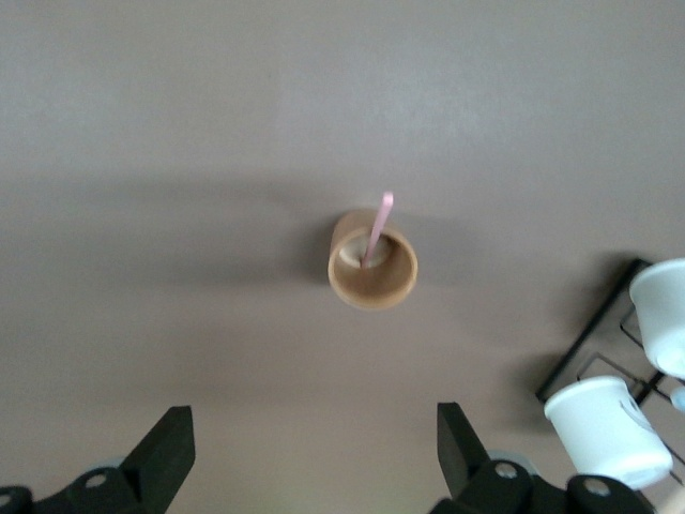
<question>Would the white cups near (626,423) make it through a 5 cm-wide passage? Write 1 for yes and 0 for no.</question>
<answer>0</answer>
